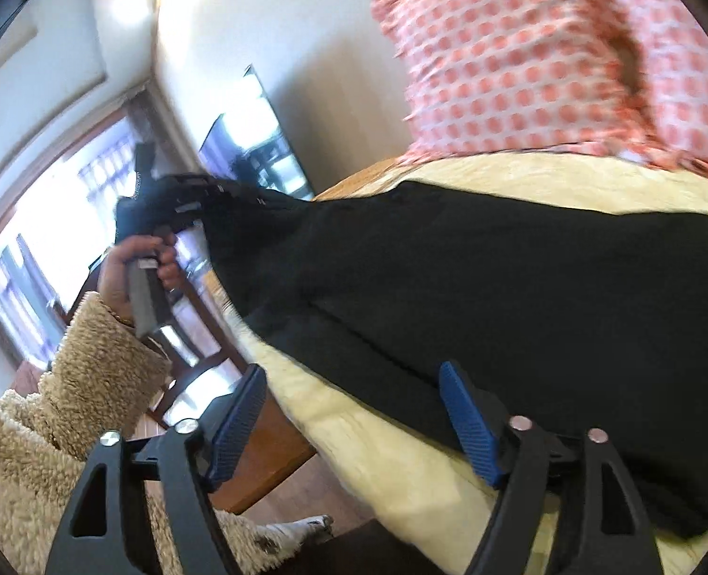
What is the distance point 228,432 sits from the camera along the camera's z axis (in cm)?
7.1

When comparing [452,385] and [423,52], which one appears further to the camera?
[423,52]

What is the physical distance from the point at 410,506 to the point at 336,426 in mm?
59

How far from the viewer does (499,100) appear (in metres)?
0.351

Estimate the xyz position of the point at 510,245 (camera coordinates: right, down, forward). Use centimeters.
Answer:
(11.0, -3.0, 18.3)

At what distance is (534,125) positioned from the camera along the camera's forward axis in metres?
0.328

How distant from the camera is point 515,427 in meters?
0.066

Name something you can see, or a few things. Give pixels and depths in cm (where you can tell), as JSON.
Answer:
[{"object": "bright window", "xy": [71, 210]}, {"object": "wooden chair", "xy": [260, 460]}, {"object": "dark television", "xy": [255, 144]}, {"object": "yellow bedspread", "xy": [378, 446], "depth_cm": 12.0}, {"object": "pink polka-dot pillow", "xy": [544, 68]}, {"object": "black pants", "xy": [496, 286], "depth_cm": 16.2}]

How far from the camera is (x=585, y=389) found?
0.298 feet

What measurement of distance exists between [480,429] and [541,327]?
0.084m

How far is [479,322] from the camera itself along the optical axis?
5.86 inches

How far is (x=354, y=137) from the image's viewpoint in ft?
3.021

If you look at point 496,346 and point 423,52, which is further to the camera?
point 423,52

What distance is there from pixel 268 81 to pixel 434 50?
38.69 inches

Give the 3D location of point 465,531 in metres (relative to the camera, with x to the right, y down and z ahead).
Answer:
(0.042, 0.090, 0.074)

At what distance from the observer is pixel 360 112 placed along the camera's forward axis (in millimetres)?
811

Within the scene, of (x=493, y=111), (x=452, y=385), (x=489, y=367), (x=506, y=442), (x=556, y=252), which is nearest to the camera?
(x=506, y=442)

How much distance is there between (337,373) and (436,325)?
2.47 inches
